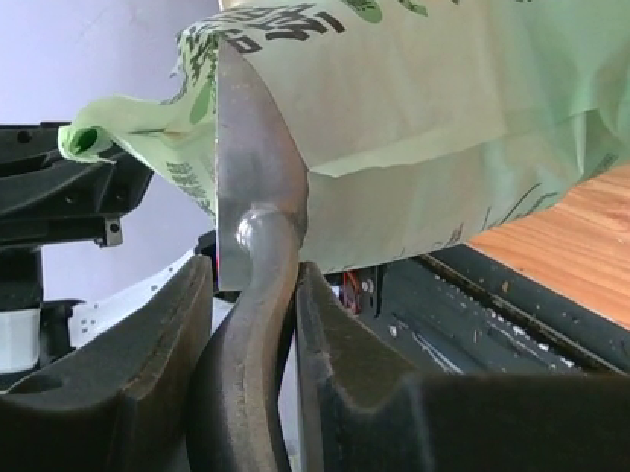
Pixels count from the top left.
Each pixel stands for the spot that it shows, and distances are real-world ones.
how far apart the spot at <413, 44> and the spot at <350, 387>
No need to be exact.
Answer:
Around 13 centimeters, point to point.
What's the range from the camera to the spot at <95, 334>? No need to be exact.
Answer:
That's 65 centimeters.
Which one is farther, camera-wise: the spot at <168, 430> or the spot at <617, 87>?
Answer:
I think the spot at <617, 87>.
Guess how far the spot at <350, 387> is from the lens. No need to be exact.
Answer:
It's roughly 7 centimeters from the lens.
